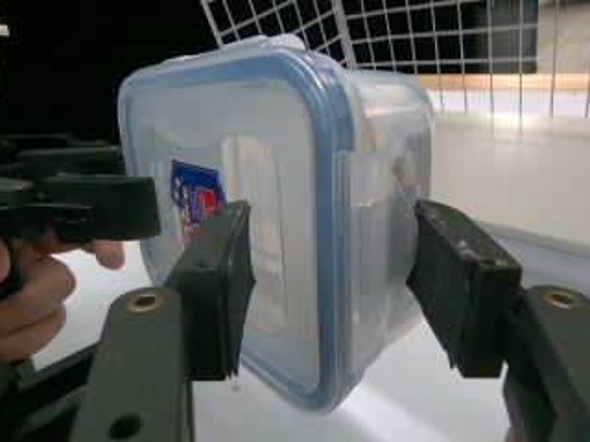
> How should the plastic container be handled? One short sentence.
Grip it firmly but gently by its sides, without popping the lid's clips open.
> is the container located at <260, 157> further away than 0.2m from cam
Yes or no?
No
> Determine whether point <345, 267> is positioned farther from the camera than point <28, 290>. Yes or no?
No
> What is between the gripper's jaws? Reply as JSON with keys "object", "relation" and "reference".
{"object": "clear plastic container", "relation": "between", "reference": "gripper jaws"}
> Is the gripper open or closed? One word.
Open
